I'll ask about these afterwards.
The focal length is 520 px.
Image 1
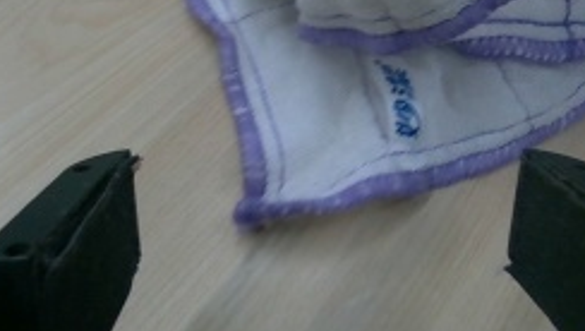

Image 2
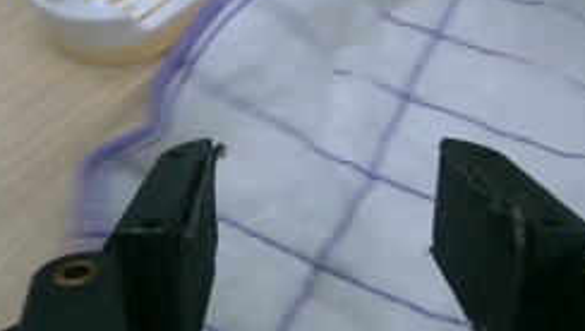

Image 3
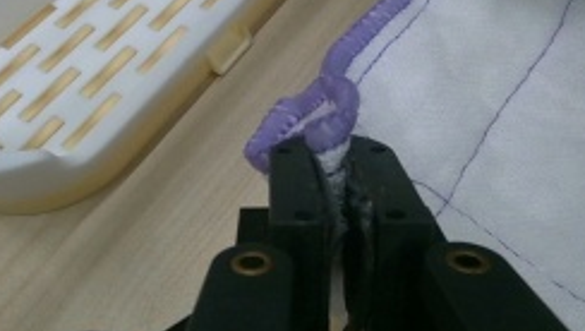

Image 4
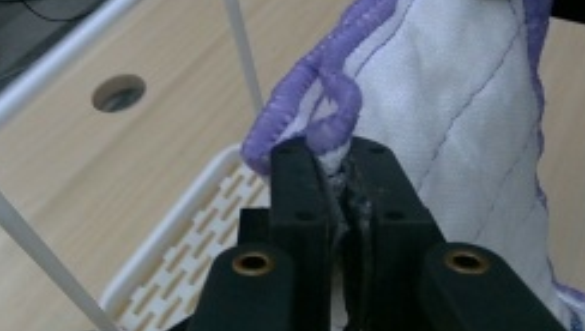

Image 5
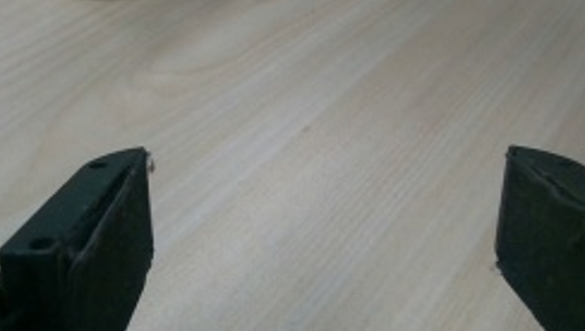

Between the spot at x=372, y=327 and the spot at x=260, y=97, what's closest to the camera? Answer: the spot at x=372, y=327
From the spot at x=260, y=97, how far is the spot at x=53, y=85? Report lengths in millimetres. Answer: 86 mm
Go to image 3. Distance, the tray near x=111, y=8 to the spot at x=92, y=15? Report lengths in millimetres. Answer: 7 mm
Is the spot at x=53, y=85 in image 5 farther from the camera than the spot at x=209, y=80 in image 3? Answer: yes
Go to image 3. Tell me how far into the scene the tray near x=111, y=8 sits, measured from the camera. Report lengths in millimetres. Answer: 168 mm
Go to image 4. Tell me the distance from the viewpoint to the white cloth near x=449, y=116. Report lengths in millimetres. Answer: 133 mm
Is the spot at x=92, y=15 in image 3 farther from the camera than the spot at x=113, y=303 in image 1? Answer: yes
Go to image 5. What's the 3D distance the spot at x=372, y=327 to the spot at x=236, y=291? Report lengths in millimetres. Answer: 46 mm
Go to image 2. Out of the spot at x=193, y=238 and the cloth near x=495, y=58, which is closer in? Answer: the spot at x=193, y=238
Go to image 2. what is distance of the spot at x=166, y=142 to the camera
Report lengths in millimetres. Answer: 192 mm
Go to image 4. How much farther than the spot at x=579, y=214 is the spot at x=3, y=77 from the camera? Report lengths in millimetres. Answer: 1177 mm
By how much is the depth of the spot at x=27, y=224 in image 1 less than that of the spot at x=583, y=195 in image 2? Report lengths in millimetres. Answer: 120 mm
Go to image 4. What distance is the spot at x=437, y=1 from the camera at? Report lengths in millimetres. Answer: 147 mm
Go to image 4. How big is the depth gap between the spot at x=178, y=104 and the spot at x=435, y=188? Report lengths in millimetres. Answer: 313 mm
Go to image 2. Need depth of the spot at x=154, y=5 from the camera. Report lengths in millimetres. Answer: 215 mm
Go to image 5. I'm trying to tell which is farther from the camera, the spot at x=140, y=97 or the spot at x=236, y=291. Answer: the spot at x=140, y=97
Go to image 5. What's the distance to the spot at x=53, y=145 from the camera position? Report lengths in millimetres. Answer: 197 mm
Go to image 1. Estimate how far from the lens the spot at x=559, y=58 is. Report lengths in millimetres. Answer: 163 mm
